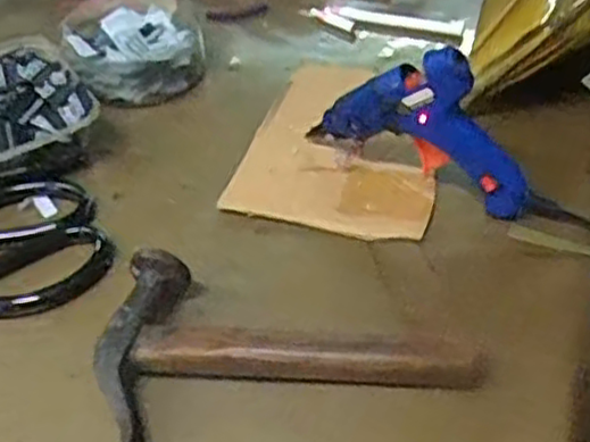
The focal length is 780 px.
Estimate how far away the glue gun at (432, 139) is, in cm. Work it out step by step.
Edge pixels: (326, 110), (530, 200)
Actual span ≈ 13.3 cm
Span in pixels = √((530 − 326)² + (200 − 110)²) = 223 px
Distance = focal length × actual span ÷ span in pixels = 780 × 13.3 ÷ 223 = 46.5 cm
